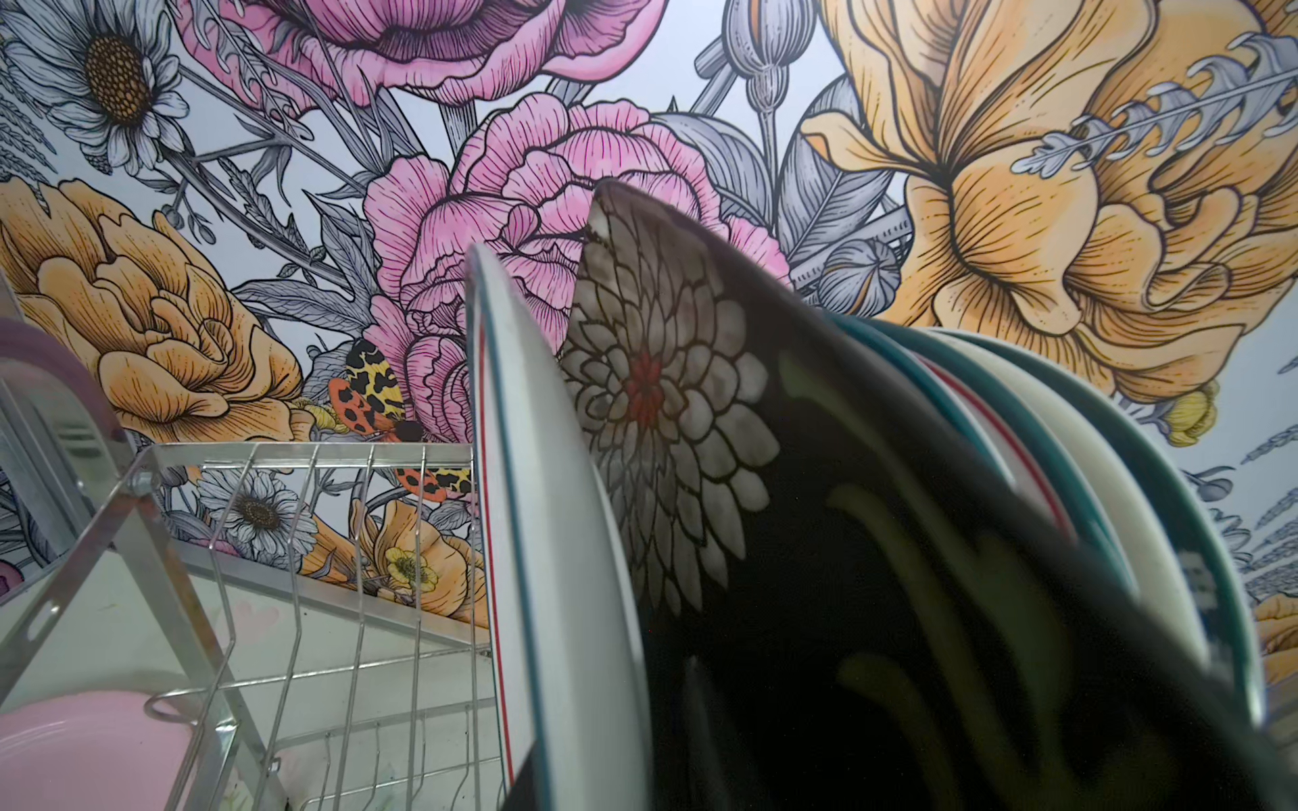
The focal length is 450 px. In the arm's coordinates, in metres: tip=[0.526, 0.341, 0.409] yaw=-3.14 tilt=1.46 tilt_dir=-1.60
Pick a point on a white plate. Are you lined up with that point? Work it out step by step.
White plate: at (1165, 598)
Spot straight below the gripper: (631, 689)
Offset right in the picture ≈ 0.110 m
Offset up in the picture ≈ 0.012 m
Picture right, in the arm's axes = (cos(yaw), sin(yaw)) = (cos(-3.14), sin(-3.14)) = (-1.000, -0.002)
Picture up, in the arm's axes = (-sin(yaw), cos(yaw)) = (0.002, -1.000)
Move = offset right × picture right + offset up × picture up = 0.110 × (-1.000, -0.002) + 0.012 × (0.002, -1.000) = (-0.110, -0.012) m
New position = tip + move = (0.526, 0.341) + (-0.110, -0.012) = (0.416, 0.329) m
Length of the move = √((-0.110)² + (-0.012)²) = 0.111 m
Lined up (within 0.02 m)? 0.111 ≥ 0.02, so no
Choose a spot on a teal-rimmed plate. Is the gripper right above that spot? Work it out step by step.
Teal-rimmed plate: at (1156, 477)
Spot straight below the gripper: (631, 689)
Offset right in the picture ≈ 0.118 m
Offset up in the picture ≈ 0.034 m
Picture right, in the arm's axes = (cos(yaw), sin(yaw)) = (cos(-3.14), sin(-3.14)) = (-1.000, -0.002)
Picture up, in the arm's axes = (-sin(yaw), cos(yaw)) = (0.002, -1.000)
Move = offset right × picture right + offset up × picture up = 0.118 × (-1.000, -0.002) + 0.034 × (0.002, -1.000) = (-0.118, -0.034) m
New position = tip + move = (0.526, 0.341) + (-0.118, -0.034) = (0.408, 0.307) m
Length of the move = √((-0.118)² + (-0.034)²) = 0.123 m
Lined up (within 0.02 m)? 0.123 ≥ 0.02, so no
